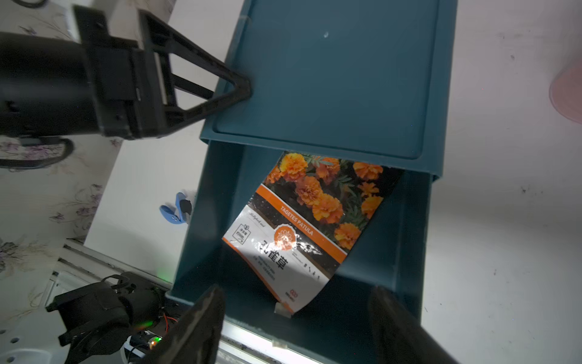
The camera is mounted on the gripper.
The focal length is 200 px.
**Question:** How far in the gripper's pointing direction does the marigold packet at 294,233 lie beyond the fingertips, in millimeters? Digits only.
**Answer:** 98

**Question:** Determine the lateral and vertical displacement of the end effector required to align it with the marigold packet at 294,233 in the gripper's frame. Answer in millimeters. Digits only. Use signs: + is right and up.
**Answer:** (2, -46)

